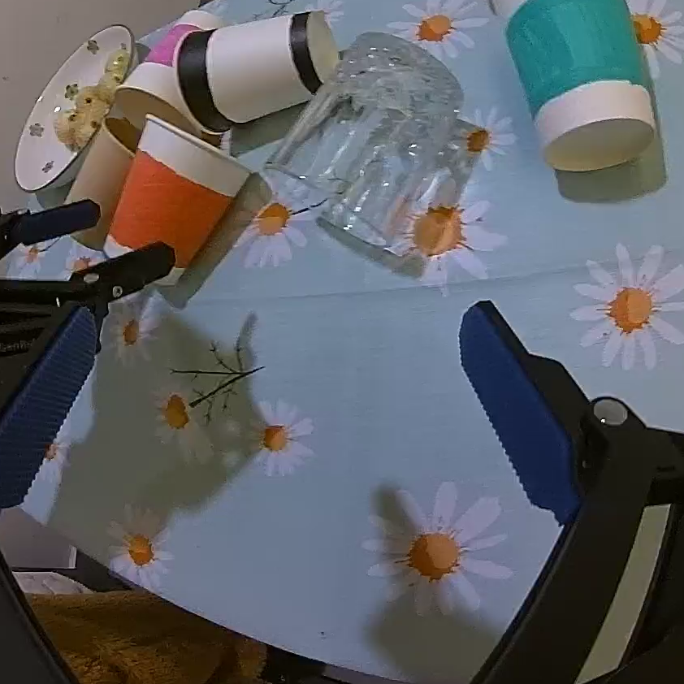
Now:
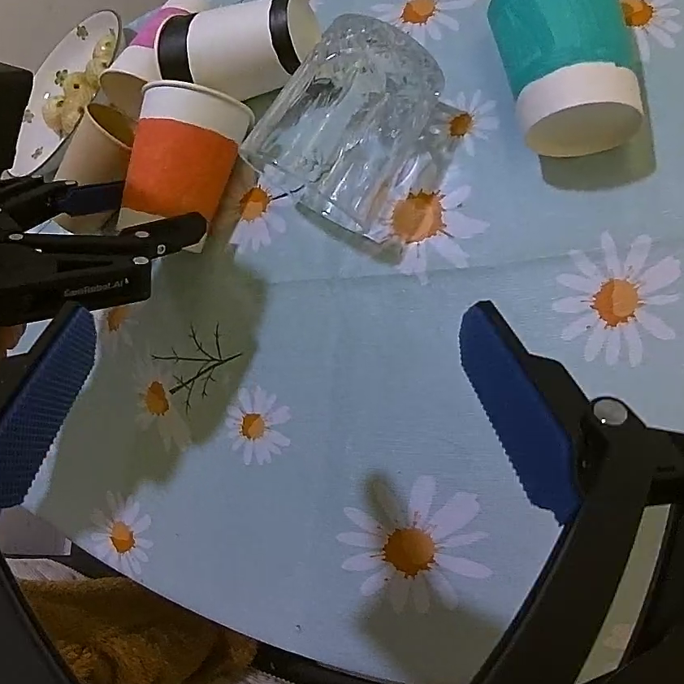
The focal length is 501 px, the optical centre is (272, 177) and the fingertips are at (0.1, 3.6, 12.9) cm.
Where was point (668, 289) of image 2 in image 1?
[680, 296]
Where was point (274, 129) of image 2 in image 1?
[299, 145]
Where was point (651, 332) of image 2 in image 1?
[664, 337]
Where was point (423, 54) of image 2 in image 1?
[444, 72]
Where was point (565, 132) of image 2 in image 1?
[581, 147]
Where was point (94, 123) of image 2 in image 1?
[111, 136]
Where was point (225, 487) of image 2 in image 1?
[247, 498]
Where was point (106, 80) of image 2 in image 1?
[120, 95]
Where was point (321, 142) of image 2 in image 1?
[343, 158]
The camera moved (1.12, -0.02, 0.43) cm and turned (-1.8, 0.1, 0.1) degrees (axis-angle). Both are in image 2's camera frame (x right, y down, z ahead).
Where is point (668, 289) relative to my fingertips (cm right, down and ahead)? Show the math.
Match in image 1: (680, 296)
Lens distortion: too large to triangulate
Estimated depth ≈ 14.8 cm
Right of the camera ≈ 15.7 cm
Down from the camera ≈ 4.4 cm
From the fingertips = (right, down, depth) - fingertips = (15.7, 4.4, 14.8) - (0.1, 3.6, 12.9) = (15.6, 0.8, 1.9) cm
Between the fingers? no
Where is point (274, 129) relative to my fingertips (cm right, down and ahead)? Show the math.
Match in image 1: (299, 145)
Lens distortion: small
Without the rotation = (299, 145) rotated by (1.8, -0.1, -0.1) degrees = (298, 129)
Parallax in x = 298 - 274 = 24 px
Pixels from centre = 298 - 272 = 26 px
Depth = (focal length · move right - pixels from centre · move ahead) / parallax = (501 · 1.12 - 26 · 0.43) / 24 = (561.12 - 11.18) / 24 = 549.94 / 24 = 22.9 cm
Right of the camera = (x - centre x) · depth / focal length = (274 - 272) · 22.9 / 501 = 0.1 cm
Down from the camera = (y - centre y) · depth / focal length = (129 - 177) · 22.9 / 501 = -2.2 cm
From the fingertips = (right, down, depth) - fingertips = (0.1, -2.2, 22.9) - (0.1, 3.6, 12.9) = (0.0, -5.8, 10.0) cm
Between the fingers? no
